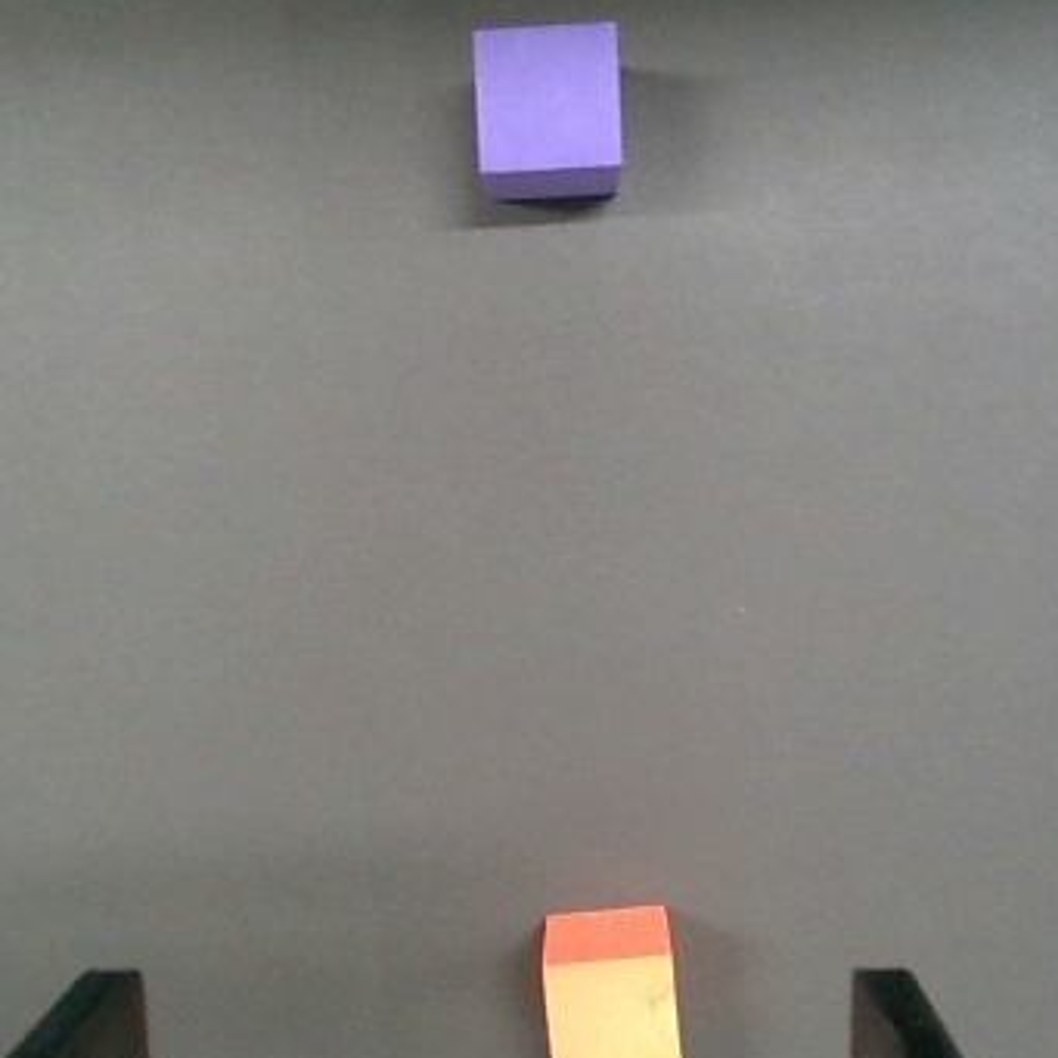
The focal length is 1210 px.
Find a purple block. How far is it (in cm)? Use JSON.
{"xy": [550, 79], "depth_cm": 51.0}
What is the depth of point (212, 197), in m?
0.577
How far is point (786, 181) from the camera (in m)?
0.569
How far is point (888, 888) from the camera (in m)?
0.607
